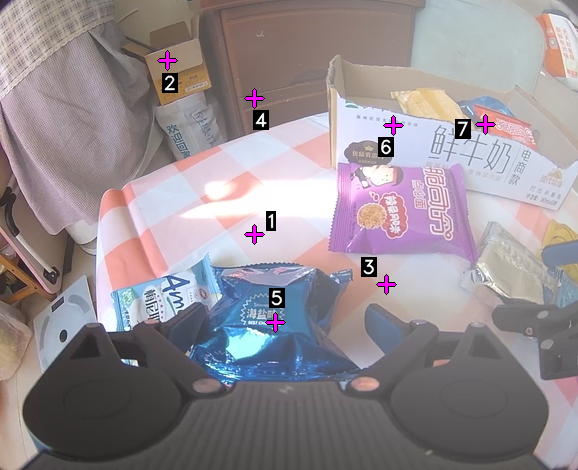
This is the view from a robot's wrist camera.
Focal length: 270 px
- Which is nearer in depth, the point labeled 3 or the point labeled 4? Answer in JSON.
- {"estimate": "point labeled 3"}
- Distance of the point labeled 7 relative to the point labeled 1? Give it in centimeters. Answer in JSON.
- {"estimate_cm": 27.3}
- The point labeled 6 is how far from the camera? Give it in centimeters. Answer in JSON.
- {"estimate_cm": 18.9}
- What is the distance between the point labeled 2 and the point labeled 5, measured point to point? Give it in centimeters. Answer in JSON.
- {"estimate_cm": 58.5}
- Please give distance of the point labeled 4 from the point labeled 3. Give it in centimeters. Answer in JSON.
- {"estimate_cm": 45.3}
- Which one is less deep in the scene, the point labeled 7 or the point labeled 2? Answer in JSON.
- {"estimate": "point labeled 7"}
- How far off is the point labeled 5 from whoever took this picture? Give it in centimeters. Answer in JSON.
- {"estimate_cm": 10.5}
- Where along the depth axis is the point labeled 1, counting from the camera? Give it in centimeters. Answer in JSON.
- {"estimate_cm": 20.9}
